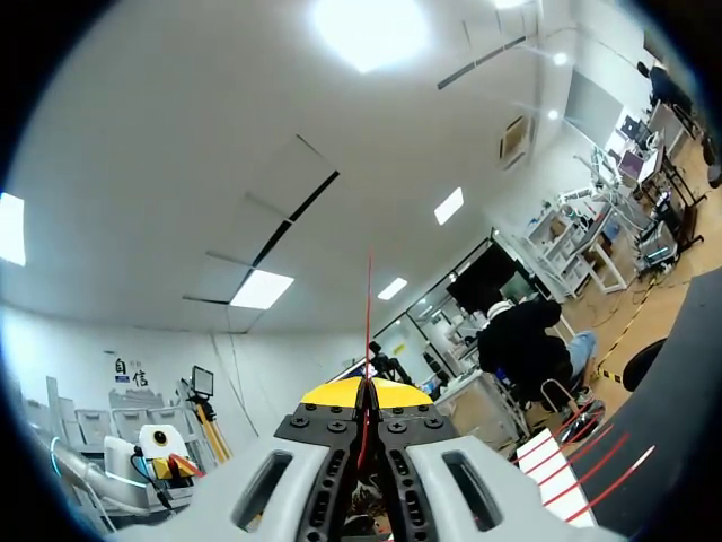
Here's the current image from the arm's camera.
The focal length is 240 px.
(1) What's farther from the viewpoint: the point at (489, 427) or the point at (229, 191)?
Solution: point at (489, 427)
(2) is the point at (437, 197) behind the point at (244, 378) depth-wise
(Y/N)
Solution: Y
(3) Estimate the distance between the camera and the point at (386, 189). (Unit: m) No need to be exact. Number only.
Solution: 2.4
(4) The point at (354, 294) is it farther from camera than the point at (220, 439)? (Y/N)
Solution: Y
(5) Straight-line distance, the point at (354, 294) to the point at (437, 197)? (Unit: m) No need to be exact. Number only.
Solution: 2.1
